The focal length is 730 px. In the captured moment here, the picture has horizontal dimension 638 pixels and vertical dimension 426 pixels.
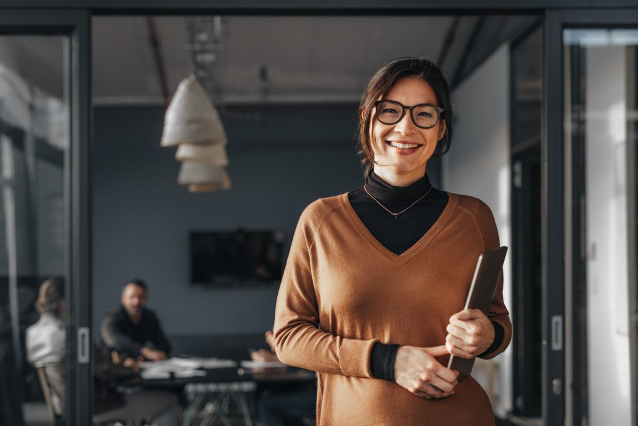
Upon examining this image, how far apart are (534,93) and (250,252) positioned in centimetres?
408

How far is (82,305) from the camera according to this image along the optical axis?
8.04 ft

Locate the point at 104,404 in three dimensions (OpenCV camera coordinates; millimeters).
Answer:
(-1295, 1154, 4414)

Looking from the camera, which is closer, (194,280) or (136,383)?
(136,383)

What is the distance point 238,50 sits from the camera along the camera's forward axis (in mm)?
7918

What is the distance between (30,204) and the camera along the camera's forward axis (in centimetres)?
256

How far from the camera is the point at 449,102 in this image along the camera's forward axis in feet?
5.20

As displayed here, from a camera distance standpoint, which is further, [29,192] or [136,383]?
[136,383]

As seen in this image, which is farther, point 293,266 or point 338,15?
point 338,15

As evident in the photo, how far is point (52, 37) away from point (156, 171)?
20.9 ft

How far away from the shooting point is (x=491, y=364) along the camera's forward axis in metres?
6.86

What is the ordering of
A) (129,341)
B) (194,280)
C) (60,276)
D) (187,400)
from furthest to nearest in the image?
(194,280) > (187,400) > (129,341) > (60,276)

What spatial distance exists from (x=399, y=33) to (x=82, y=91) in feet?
18.3

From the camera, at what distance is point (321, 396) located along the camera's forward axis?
5.42ft

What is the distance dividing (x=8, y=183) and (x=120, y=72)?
19.6 feet

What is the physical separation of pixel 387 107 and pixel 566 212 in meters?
1.34

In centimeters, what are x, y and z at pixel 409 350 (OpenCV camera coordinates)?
(18, 27, 146)

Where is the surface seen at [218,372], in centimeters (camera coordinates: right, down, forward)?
(-63, 100, 462)

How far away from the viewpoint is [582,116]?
2672 millimetres

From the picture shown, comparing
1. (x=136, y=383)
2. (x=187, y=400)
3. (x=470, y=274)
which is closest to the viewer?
(x=470, y=274)

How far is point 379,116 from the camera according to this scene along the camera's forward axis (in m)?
1.56

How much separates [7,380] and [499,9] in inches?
83.8

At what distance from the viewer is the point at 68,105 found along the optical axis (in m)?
2.52
